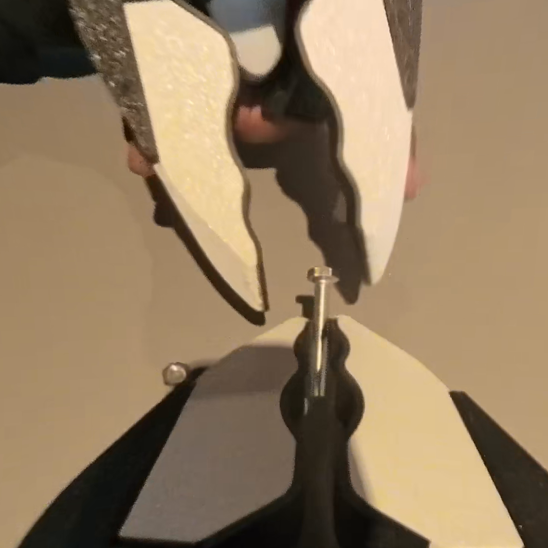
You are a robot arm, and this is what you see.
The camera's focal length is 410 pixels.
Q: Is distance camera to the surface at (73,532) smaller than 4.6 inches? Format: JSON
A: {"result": true}
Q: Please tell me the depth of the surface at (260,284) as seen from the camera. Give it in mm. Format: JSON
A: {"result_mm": 144}
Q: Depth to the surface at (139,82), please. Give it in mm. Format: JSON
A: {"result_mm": 135}
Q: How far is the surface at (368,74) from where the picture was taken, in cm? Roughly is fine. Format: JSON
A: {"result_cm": 14}
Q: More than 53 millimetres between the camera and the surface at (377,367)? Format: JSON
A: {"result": true}
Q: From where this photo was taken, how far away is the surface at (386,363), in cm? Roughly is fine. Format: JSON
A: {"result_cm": 10}
